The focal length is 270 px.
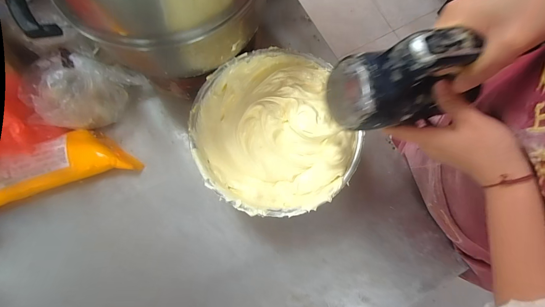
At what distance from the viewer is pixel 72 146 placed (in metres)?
0.48

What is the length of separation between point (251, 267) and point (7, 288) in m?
0.42

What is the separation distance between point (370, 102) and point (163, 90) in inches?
15.74

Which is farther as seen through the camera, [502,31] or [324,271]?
[324,271]

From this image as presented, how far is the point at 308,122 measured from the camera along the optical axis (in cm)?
39.5

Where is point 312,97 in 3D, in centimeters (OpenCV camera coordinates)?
(6.1, -8.5, 41.7)

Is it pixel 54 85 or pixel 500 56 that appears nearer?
pixel 500 56

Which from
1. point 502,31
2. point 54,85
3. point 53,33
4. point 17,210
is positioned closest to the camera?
point 502,31

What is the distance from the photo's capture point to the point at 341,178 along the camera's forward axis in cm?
40.6

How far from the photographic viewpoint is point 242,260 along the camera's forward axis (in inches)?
19.00

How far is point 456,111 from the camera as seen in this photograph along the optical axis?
0.27 meters

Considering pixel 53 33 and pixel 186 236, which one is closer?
pixel 53 33

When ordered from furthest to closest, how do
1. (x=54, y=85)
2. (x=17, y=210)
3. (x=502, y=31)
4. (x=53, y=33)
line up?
1. (x=17, y=210)
2. (x=54, y=85)
3. (x=53, y=33)
4. (x=502, y=31)

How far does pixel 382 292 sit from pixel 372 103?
1.182ft

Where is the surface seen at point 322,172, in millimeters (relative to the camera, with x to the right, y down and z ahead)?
(78, 30, 425)

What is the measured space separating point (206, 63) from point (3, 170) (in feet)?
1.32

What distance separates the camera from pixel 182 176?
527 mm

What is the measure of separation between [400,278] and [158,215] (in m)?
0.44

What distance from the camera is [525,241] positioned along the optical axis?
23.2 cm

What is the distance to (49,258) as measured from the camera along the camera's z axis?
0.49 m

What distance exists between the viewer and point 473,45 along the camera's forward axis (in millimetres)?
224

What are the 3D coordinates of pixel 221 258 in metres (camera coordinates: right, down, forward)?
(-0.091, 0.186, 0.485)

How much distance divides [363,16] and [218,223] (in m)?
1.27
